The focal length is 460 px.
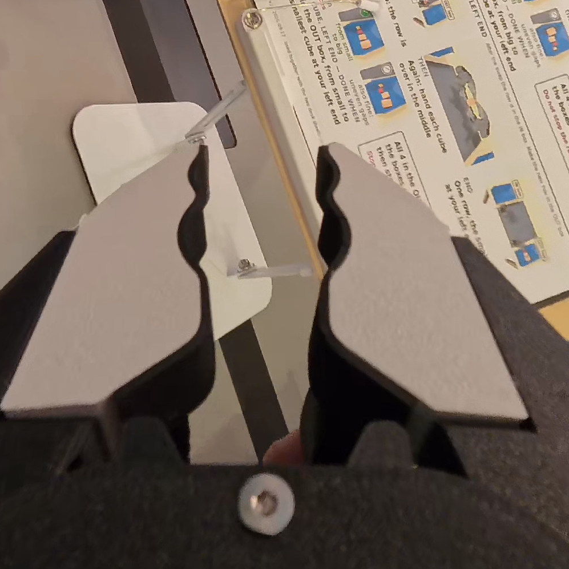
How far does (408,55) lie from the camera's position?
0.294 metres

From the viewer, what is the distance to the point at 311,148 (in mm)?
286

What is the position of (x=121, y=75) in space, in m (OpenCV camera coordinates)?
(-0.153, -0.197, 0.391)

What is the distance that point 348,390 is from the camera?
0.248 ft

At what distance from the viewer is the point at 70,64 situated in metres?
0.351

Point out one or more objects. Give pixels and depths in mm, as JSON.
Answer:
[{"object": "white base plate", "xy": [124, 142], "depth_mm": 379}, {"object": "printed instruction sheet", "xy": [503, 65], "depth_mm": 304}]

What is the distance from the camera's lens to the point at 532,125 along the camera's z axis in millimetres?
312

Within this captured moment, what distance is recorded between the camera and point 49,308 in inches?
2.99

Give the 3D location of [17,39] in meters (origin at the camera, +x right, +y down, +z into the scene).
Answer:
(-0.210, -0.192, 0.318)

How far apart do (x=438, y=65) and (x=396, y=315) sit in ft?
0.926

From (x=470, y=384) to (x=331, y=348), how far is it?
0.065ft

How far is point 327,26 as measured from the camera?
28.1 cm

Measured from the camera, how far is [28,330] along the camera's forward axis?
0.073 meters
